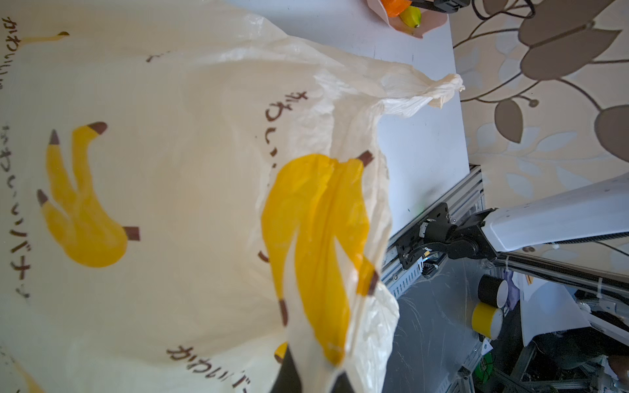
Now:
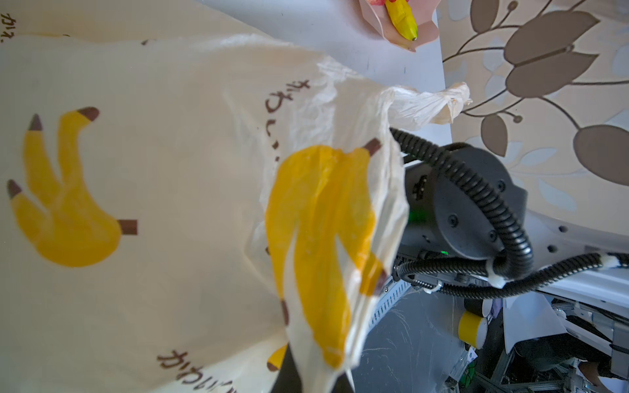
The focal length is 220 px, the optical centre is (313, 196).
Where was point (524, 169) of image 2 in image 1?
[540, 155]
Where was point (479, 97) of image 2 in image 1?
[492, 82]
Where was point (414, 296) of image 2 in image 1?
[425, 285]
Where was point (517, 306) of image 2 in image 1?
[536, 298]
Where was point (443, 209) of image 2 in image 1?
moved
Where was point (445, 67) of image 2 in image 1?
[456, 53]
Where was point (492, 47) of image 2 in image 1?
[506, 29]
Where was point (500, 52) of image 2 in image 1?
[515, 34]
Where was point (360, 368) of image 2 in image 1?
hidden
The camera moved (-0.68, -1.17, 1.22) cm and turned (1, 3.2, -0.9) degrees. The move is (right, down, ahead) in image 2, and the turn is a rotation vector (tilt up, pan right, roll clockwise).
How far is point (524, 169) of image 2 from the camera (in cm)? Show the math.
Match in image 1: (540, 155)
Lens distortion: small
Without the rotation = (540, 155) rotated by (-1, -3.2, 0.9) degrees = (516, 164)
Shift in x = 516 - 524 = -8 px, too small to triangulate
Estimated depth: about 56.4 cm
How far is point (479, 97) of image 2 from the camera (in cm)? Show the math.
Match in image 1: (492, 82)
Lens distortion: small, but non-square pixels can throw off triangulation
Estimated depth: about 58.4 cm
